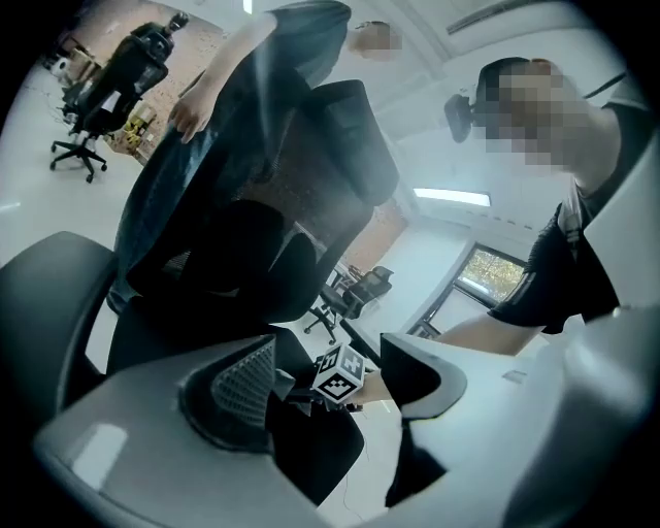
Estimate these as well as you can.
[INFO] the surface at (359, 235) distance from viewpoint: 2957 mm
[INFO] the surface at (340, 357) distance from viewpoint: 263 mm
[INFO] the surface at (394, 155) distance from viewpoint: 2107 mm
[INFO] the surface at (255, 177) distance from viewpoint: 260 mm
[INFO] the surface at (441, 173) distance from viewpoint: 1972 mm
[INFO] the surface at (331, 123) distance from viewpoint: 288 mm
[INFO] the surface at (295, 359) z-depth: 413 mm
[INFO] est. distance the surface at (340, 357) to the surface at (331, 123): 496 mm
